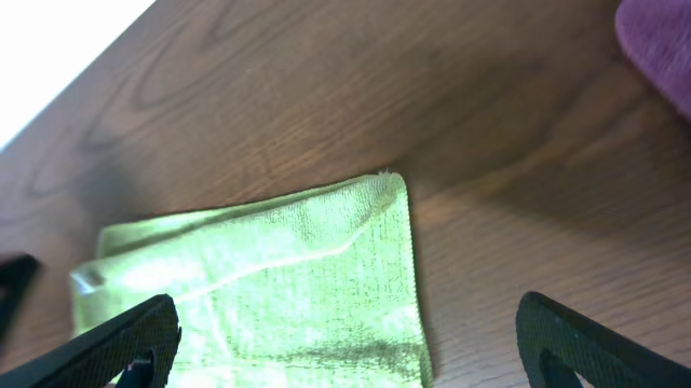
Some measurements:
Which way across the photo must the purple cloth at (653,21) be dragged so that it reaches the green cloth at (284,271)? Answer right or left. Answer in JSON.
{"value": "left"}
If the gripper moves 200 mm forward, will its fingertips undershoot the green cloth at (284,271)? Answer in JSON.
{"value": false}
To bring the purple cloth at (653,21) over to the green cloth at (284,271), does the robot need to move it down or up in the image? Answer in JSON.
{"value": "down"}
